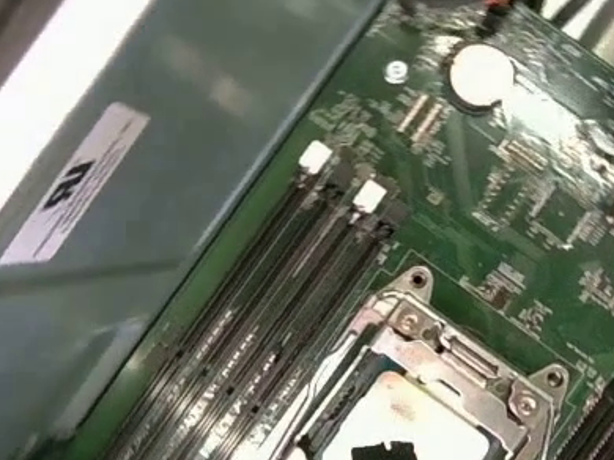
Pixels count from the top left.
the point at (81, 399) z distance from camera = 21 cm
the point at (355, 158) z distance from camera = 21 cm
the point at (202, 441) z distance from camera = 21 cm
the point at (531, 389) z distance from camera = 20 cm
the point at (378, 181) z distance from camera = 21 cm
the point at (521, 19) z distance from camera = 20 cm
